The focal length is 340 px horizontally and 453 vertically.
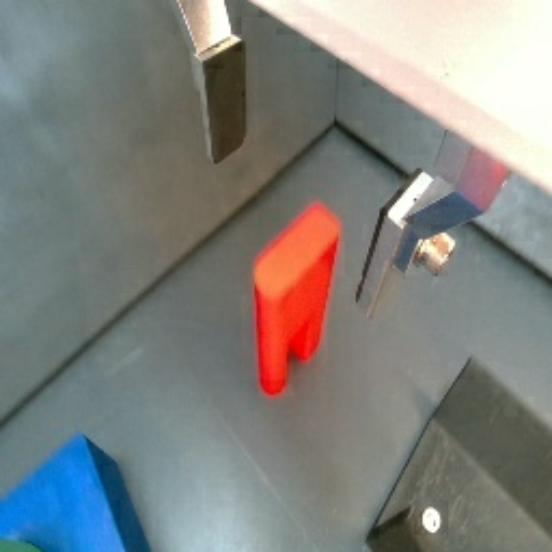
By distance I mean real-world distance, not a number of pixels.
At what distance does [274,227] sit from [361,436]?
15.6 centimetres

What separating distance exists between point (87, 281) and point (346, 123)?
0.28 m

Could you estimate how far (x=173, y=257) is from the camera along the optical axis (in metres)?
0.29

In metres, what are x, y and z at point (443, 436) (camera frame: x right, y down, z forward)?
(0.116, 0.080, 0.224)

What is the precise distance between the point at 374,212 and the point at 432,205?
232mm

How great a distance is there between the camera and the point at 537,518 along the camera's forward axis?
201mm

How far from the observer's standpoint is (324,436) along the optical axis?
23.2 centimetres

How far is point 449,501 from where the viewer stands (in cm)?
20.7

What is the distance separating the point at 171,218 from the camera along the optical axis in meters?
0.28

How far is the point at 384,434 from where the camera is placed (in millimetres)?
232

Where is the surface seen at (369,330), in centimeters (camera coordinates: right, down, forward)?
(8.0, 3.1, 26.8)

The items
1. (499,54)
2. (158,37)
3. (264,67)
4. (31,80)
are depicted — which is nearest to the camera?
(499,54)

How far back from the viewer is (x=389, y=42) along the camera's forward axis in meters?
0.07

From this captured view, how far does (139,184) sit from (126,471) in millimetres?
160

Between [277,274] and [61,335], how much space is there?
178 millimetres

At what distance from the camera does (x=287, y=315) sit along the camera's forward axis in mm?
183

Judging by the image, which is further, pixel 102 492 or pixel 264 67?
pixel 264 67

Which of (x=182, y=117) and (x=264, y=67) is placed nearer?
(x=182, y=117)

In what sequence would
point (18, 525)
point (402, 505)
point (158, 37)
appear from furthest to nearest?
point (158, 37), point (402, 505), point (18, 525)

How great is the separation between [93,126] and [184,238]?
0.09 meters

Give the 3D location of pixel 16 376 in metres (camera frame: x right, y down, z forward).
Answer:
(-0.176, 0.051, 0.233)

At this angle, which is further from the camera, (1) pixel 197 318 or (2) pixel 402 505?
(1) pixel 197 318

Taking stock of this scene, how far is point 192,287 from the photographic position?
286mm
